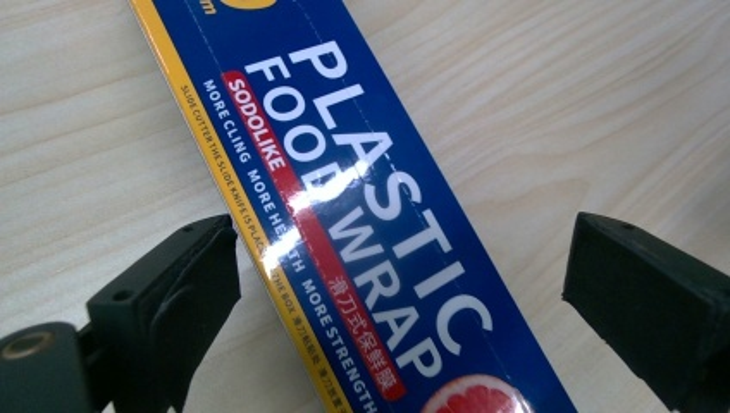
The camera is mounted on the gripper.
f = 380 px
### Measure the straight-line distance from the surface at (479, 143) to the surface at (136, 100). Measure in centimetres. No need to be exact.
Approx. 14 centimetres

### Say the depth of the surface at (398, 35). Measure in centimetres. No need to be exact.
Approx. 17 centimetres

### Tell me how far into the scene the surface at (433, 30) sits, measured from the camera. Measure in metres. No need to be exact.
Approx. 0.17 metres

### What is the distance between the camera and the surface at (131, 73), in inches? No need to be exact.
Approx. 6 inches

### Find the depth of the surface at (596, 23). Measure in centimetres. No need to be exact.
Approx. 19 centimetres

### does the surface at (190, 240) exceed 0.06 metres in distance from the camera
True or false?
True

